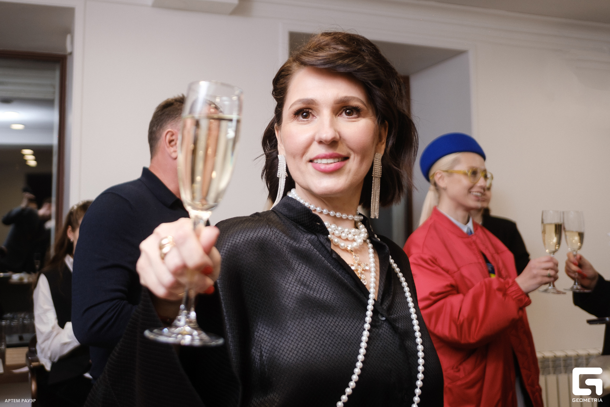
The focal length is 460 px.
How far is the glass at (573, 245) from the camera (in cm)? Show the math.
Endpoints: (575, 210), (578, 292)
Physical span ≈ 22.0 cm
Span in the image = sqrt((578 - 575)^2 + (292 - 210)^2) = 82 px
Distance from the camera = focal length * physical span / span in the image = 460 * 22.0 / 82 = 123.4 cm
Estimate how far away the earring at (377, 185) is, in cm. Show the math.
Endpoints: (378, 152), (374, 218)
Physical span ≈ 9.8 cm
Span in the image = sqrt((378 - 374)^2 + (218 - 152)^2) = 66 px
Distance from the camera = focal length * physical span / span in the image = 460 * 9.8 / 66 = 68.3 cm
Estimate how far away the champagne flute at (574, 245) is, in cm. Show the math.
Endpoints: (575, 210), (578, 292)
Physical span ≈ 22.0 cm
Span in the image = sqrt((578 - 575)^2 + (292 - 210)^2) = 82 px
Distance from the camera = focal length * physical span / span in the image = 460 * 22.0 / 82 = 123.4 cm
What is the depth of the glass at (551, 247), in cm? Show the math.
Endpoints: (554, 210), (552, 293)
Physical span ≈ 22.4 cm
Span in the image = sqrt((554 - 552)^2 + (293 - 210)^2) = 83 px
Distance from the camera = focal length * physical span / span in the image = 460 * 22.4 / 83 = 124.1 cm
